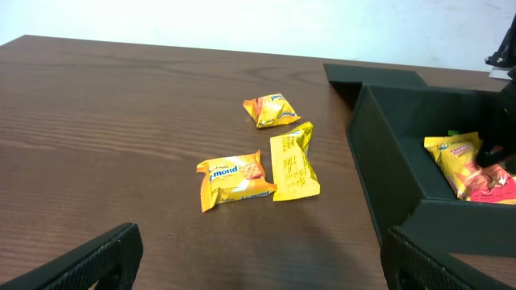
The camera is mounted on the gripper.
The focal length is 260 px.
[request] How far in front of the tool tip does the Apollo packet @ (234,181) sit along the approach axis, ignoring sideways offset?
(1) 15.9 cm
(2) 25.2 cm
(3) 10.0 cm
(4) 6.3 cm
[reply] 1
[request] Is the yellow candy packet @ (296,182) still farther away than 7 cm along the line the tool tip is pointing?
(1) No
(2) Yes
[reply] 2
[request] Left of the end effector or right of it, where's the yellow candy packet @ (296,182)?
(1) left
(2) right
[reply] 2
